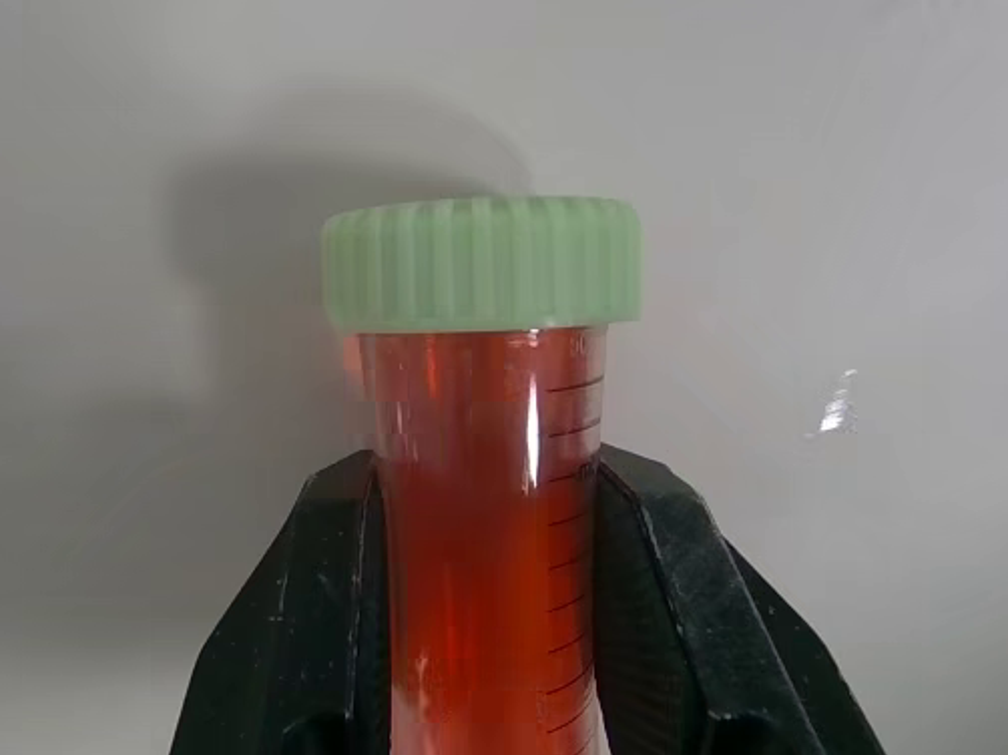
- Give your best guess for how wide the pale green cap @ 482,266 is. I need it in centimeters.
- 1.3 centimeters
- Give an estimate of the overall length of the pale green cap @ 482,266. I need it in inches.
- 1.4 inches
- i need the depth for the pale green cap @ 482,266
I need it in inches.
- 2.9 inches
